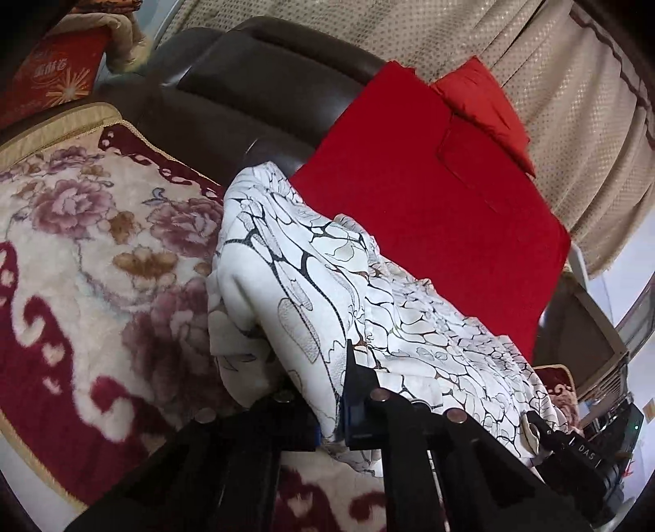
How far away does the red cloth @ column 430, row 213 sit from the point where this was shot, in cm? Round it. 53
